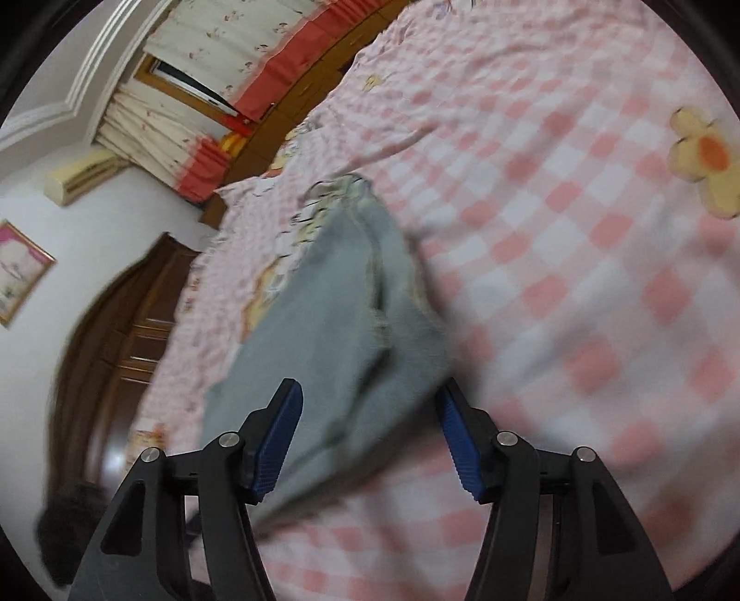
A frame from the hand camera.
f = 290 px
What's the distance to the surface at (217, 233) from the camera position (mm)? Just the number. 2194
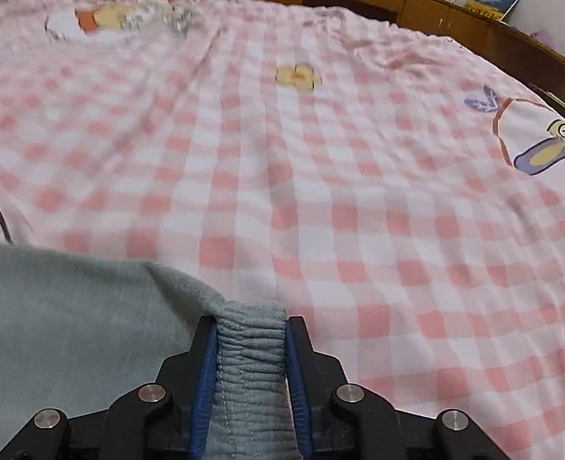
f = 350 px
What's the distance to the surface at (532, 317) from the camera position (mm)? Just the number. 176
